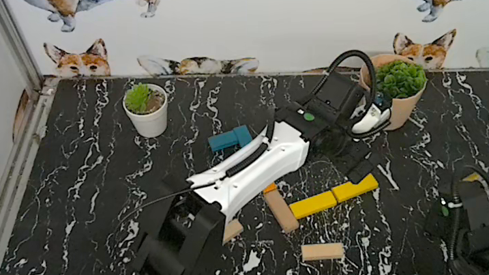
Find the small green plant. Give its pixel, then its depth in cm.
(138, 95), 105.3 cm
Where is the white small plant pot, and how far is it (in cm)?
(146, 106), 106.7 cm
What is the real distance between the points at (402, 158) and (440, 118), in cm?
15.3
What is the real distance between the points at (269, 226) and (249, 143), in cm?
36.3
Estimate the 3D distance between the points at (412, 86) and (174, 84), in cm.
55.2
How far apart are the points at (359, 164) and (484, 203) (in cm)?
22.2
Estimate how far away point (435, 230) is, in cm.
83.2
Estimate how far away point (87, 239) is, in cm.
96.9
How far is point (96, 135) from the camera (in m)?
1.137
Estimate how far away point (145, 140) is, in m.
1.122
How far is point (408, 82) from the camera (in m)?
1.053
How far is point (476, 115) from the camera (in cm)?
116.3
